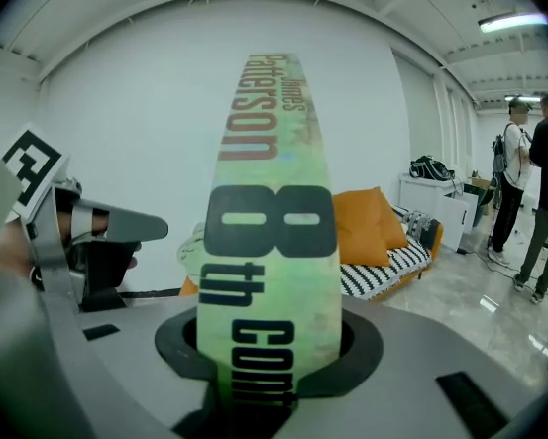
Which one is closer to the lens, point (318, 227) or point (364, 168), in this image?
point (318, 227)
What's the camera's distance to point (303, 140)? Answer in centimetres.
around 7.6 cm
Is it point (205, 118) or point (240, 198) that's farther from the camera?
point (205, 118)
